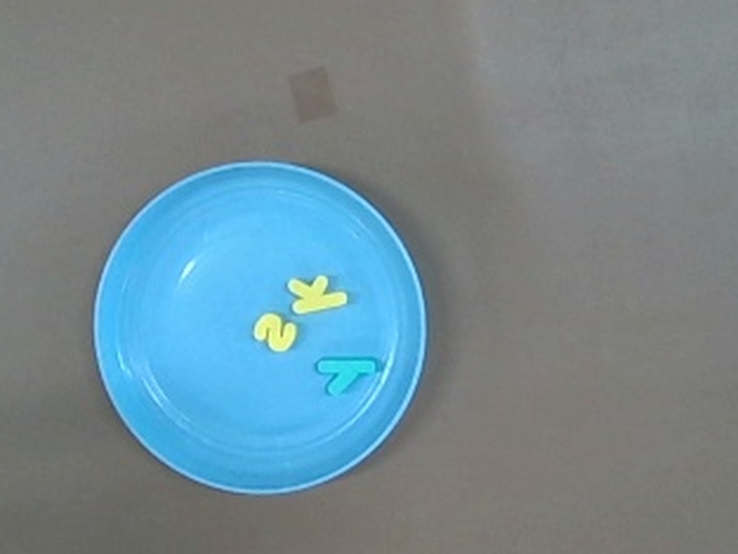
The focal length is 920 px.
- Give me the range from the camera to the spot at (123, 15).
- about 55.5 centimetres
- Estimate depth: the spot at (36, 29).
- about 55.7 centimetres
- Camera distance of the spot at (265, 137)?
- about 55.8 centimetres
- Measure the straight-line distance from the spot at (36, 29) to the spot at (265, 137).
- about 15.8 centimetres
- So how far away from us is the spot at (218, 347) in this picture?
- about 56.2 centimetres
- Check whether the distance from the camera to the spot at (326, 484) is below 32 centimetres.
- no
